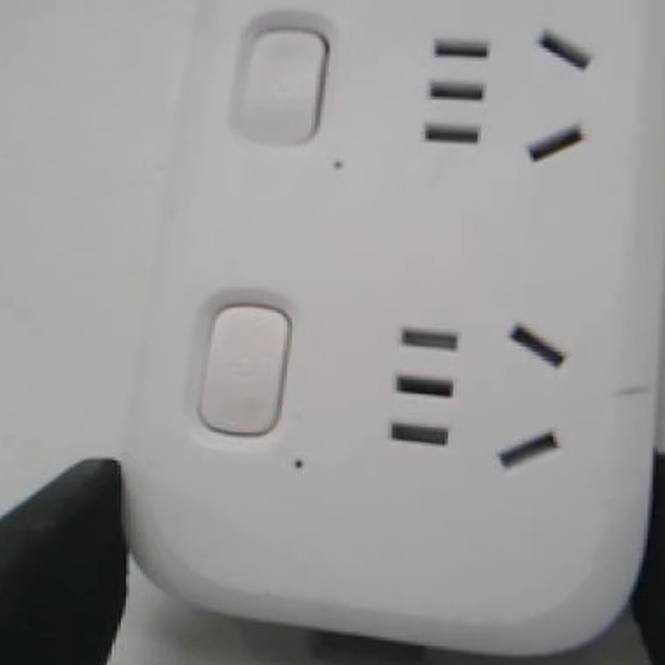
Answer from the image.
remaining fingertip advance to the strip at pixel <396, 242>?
0.8 cm.

